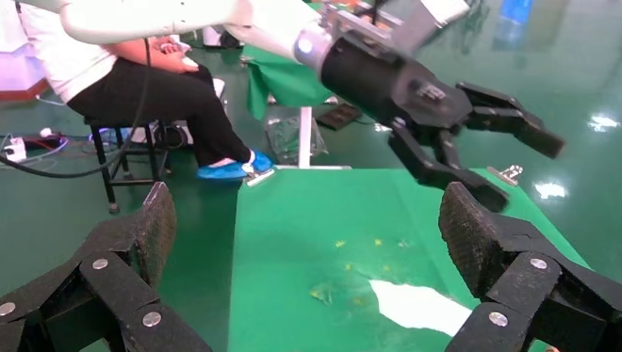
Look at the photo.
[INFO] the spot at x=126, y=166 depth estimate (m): 2.0
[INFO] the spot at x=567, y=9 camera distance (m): 4.3
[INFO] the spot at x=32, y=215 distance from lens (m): 1.8
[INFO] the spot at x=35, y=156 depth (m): 2.1
